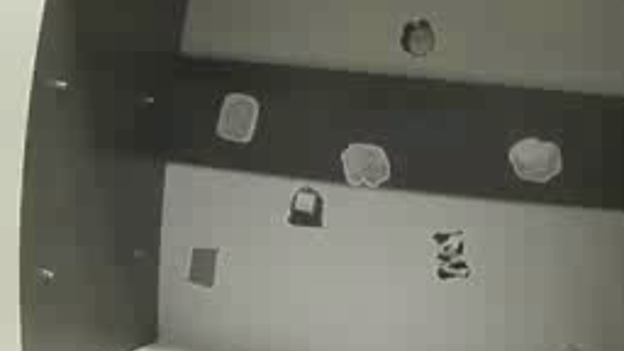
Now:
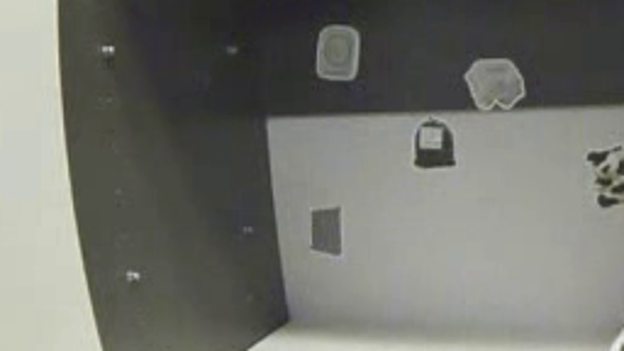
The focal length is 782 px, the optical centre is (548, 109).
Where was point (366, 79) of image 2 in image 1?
[258, 143]
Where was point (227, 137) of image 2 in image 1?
[133, 174]
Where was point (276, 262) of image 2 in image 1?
[155, 286]
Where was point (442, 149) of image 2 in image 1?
[312, 212]
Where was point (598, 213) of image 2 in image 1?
[435, 283]
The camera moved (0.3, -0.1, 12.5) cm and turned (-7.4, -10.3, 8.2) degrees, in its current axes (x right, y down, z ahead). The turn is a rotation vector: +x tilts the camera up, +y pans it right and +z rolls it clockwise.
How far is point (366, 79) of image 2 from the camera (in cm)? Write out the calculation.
Match in image 1: (258, 143)
Lens distortion: too large to triangulate
Estimated depth: about 66.1 cm
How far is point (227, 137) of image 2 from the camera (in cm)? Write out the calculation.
Match in image 1: (133, 174)
Lens distortion: too large to triangulate
Estimated depth: about 59.4 cm
